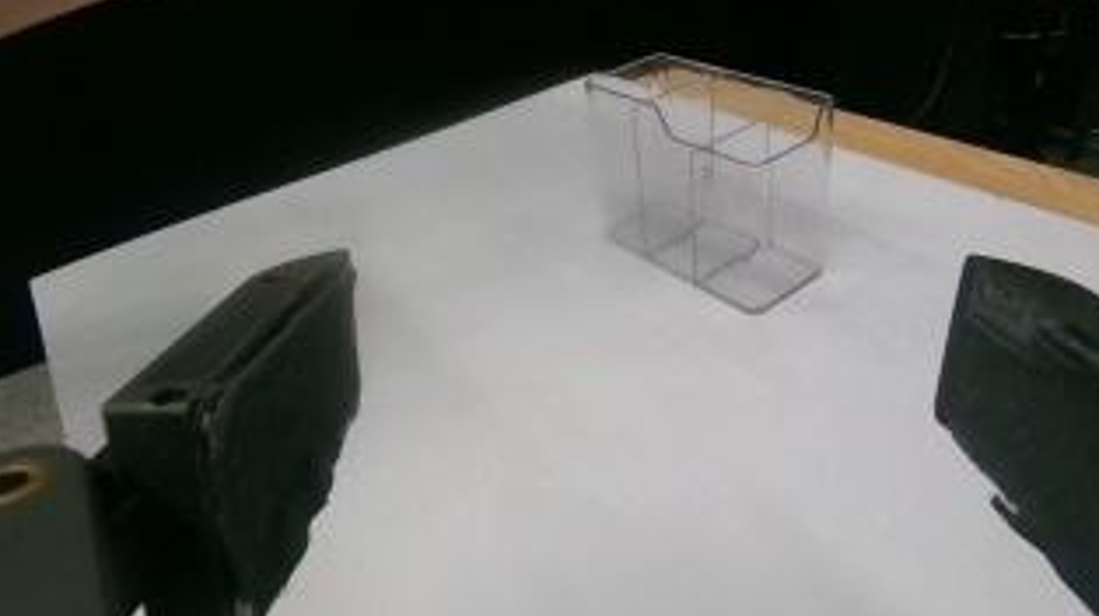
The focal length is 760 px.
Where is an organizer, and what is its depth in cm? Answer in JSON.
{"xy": [719, 194], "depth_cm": 37.4}
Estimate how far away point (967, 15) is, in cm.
139.5
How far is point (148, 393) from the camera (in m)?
0.065
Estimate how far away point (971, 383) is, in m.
0.083
